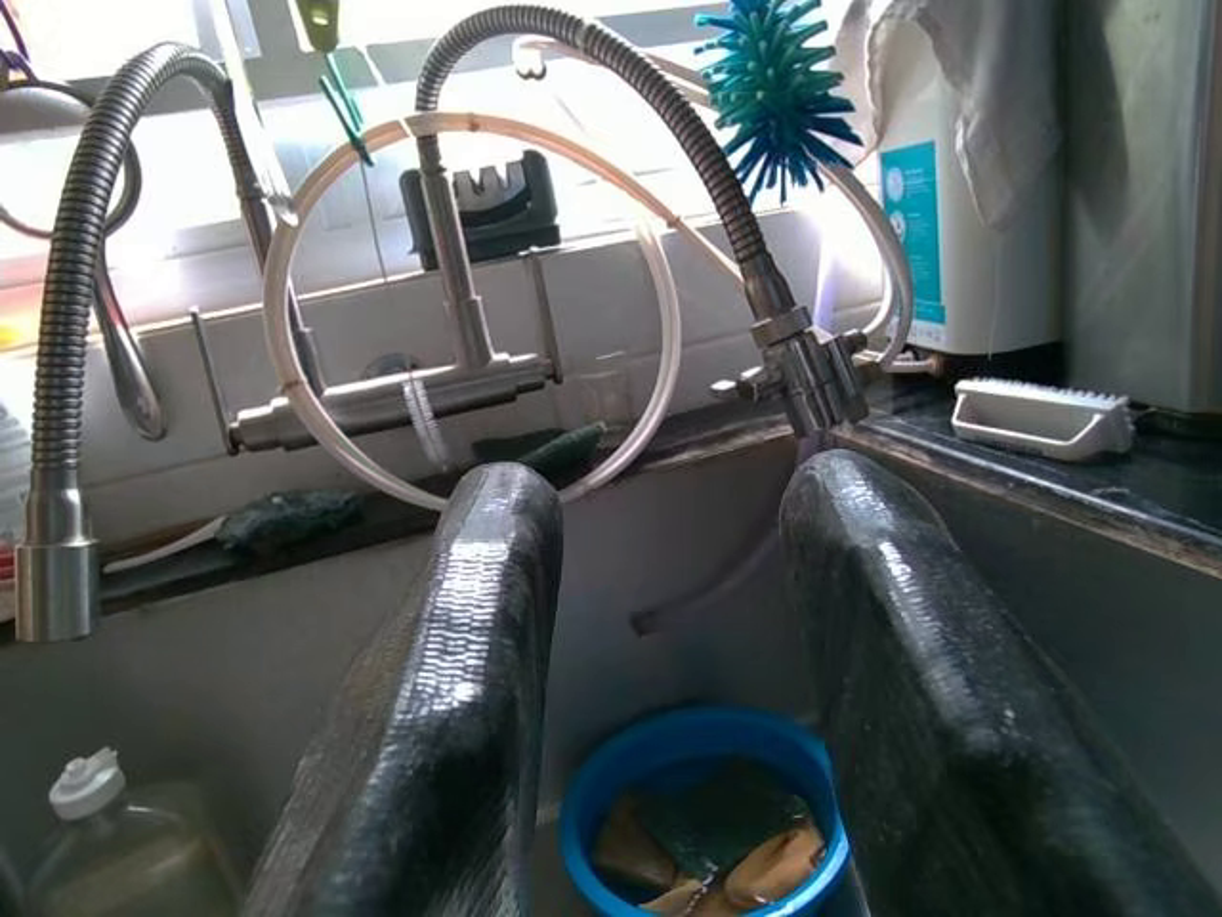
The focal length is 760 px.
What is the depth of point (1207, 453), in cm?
30.9
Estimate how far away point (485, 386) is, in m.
0.424
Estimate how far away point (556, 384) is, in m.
0.450
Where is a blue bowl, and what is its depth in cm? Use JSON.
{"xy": [694, 736], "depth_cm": 46.9}
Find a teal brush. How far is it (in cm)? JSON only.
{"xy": [770, 85], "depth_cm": 30.7}
